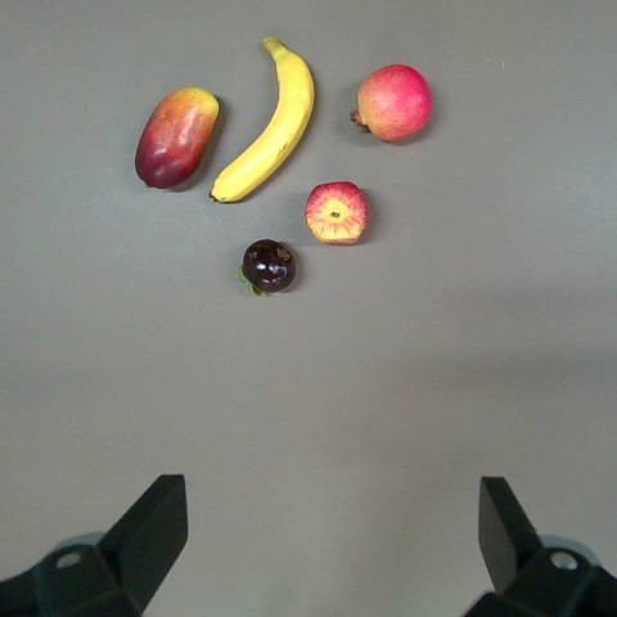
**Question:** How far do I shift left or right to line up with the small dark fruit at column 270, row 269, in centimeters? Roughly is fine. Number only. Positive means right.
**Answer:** -9

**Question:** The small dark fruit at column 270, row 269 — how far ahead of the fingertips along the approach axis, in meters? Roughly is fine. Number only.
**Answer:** 0.40

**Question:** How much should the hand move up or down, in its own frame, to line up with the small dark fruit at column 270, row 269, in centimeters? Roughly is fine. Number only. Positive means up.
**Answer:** 8

